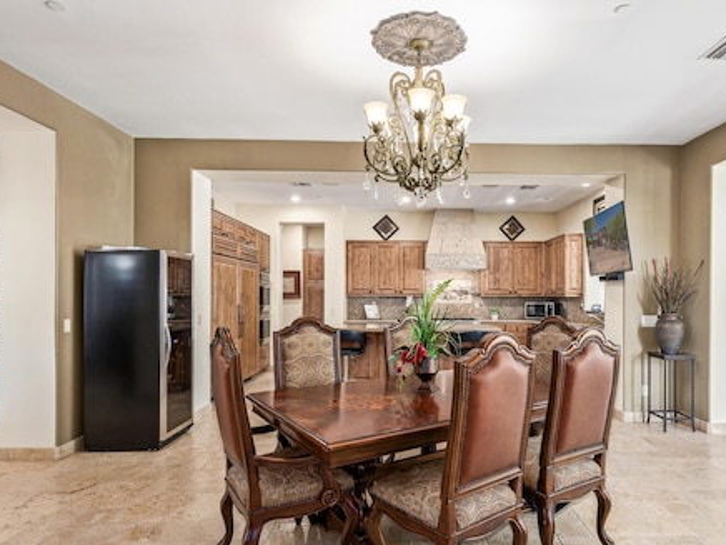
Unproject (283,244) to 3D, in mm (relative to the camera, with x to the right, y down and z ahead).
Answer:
(-1414, -498, 9239)

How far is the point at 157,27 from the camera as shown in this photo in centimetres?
301

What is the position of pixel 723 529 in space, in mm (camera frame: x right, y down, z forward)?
(2019, 1437, 2423)

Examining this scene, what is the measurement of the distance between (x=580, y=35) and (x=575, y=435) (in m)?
2.27

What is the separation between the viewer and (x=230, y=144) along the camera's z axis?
509 centimetres

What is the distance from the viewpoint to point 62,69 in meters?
3.66

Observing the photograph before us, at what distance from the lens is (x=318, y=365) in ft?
10.7

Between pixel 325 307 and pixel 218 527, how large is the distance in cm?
552

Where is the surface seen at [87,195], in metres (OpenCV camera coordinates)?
(-2.29, -0.63, 4.43)

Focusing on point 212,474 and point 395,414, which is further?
point 212,474

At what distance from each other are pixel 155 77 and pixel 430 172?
2.14 m

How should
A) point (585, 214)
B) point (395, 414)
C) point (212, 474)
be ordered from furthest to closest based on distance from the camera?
point (585, 214) → point (212, 474) → point (395, 414)

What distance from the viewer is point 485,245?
843 cm

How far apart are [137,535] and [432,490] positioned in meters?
1.78

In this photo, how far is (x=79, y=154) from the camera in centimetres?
434

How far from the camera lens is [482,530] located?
6.18ft

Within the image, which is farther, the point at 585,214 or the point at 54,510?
the point at 585,214

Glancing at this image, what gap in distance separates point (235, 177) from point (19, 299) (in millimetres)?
2195

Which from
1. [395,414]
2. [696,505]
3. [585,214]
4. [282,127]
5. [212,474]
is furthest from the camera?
[585,214]

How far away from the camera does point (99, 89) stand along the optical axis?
3.97 meters

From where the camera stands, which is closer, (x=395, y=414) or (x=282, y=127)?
(x=395, y=414)

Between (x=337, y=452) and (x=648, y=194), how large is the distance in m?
4.45

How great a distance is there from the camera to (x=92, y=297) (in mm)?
4224
